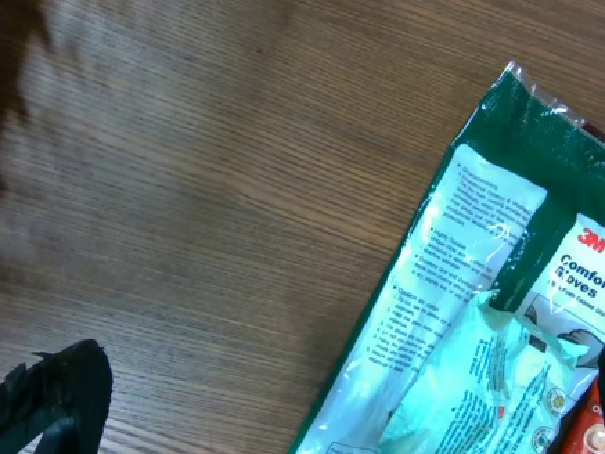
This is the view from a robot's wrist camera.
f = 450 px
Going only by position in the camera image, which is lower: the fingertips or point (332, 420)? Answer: In the camera image, point (332, 420) appears lower than the fingertips.
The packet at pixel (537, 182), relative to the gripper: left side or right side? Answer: For the packet at pixel (537, 182), it's right.
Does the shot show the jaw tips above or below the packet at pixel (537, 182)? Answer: The jaw tips appear below the packet at pixel (537, 182) in the shot.
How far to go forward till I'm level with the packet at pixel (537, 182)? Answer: Roughly 0.140 meters ahead of the tips.
